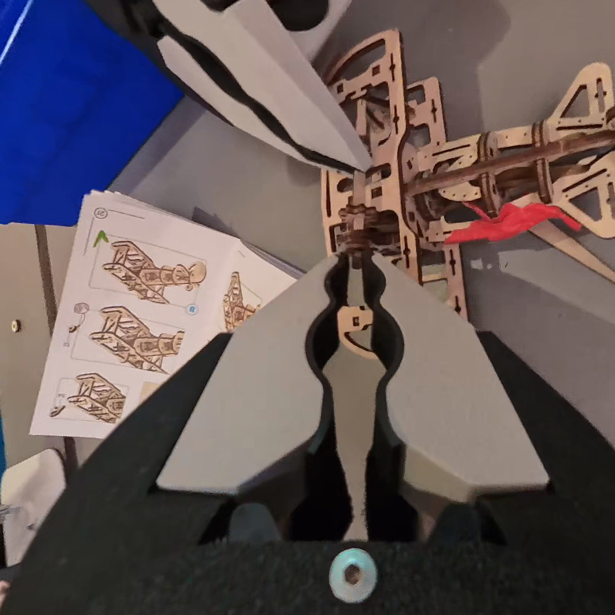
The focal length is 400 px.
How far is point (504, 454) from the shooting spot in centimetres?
6.5

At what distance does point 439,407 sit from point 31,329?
0.53m

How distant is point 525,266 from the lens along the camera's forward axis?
0.16 metres

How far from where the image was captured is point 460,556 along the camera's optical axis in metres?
0.05

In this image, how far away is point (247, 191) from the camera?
27.0 cm

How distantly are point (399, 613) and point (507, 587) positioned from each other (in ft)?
0.04

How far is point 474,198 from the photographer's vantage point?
136mm

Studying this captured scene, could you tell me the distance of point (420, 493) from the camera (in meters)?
0.07

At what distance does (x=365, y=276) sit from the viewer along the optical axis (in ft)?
0.43

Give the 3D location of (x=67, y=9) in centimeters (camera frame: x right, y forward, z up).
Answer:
(-12.6, 23.3, 16.2)

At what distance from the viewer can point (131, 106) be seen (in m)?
0.31

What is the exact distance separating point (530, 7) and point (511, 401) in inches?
7.03

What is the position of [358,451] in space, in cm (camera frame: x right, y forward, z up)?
(3.0, 21.2, -7.5)

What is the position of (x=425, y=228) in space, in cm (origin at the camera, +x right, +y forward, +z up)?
(4.9, 15.5, 3.2)

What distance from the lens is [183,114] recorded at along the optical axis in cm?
31.8
